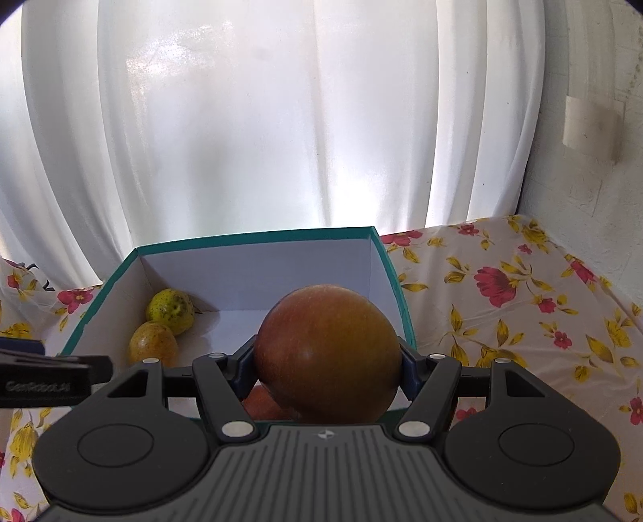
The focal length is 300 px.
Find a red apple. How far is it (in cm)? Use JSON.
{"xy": [326, 350], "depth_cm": 9.2}
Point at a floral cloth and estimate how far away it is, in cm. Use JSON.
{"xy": [490, 288], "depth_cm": 37.6}
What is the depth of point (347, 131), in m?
0.39
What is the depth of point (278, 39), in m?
0.29
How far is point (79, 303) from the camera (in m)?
0.40
